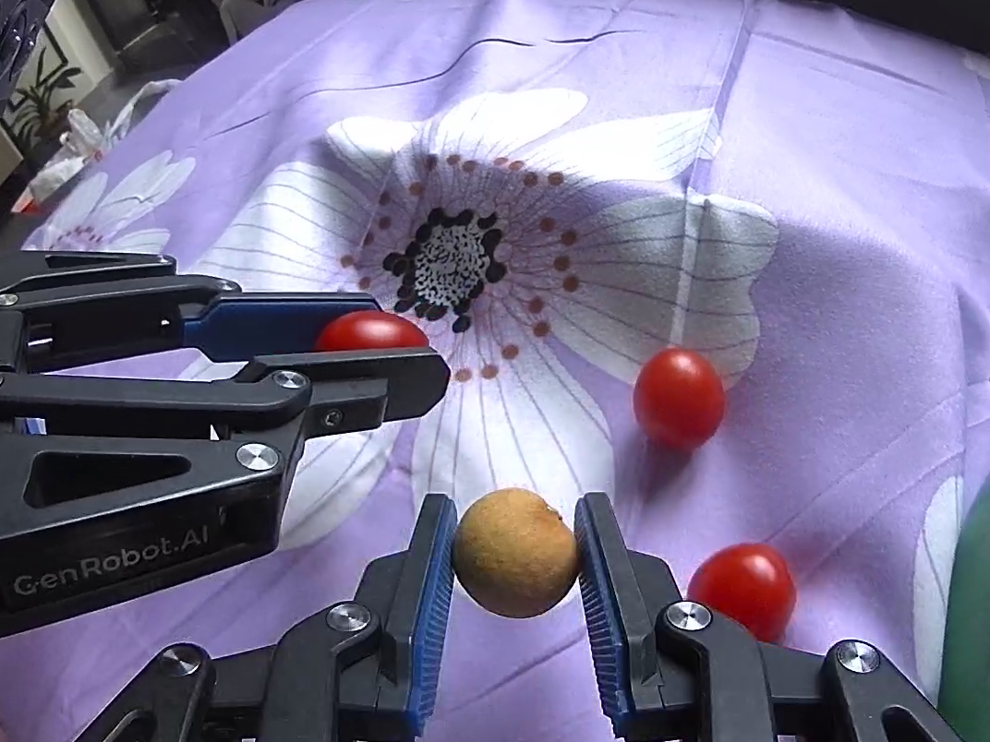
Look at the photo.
need width of the small tan round fruit
(Unit: centimeters) Just the number.

2.6

How far from the purple floral cloth at pixel (582,170) is the small tan round fruit at pixel (515,553) in centimeters? Just the number.

15.0

How far does the red cherry tomato at pixel (746,582) lie from the point of view of this shot in centimeters? Just the number.

12.2

